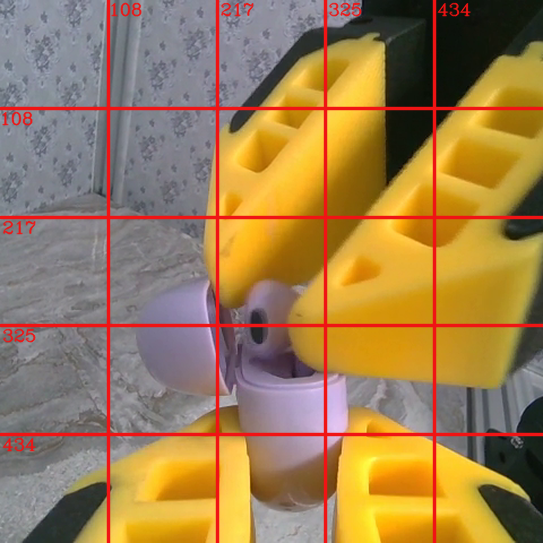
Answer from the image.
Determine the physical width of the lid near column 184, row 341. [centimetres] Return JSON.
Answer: {"result_cm": 1.5}
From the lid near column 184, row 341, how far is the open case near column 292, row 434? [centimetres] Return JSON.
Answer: {"result_cm": 2.4}
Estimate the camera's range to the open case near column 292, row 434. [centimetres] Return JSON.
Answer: {"result_cm": 7.4}
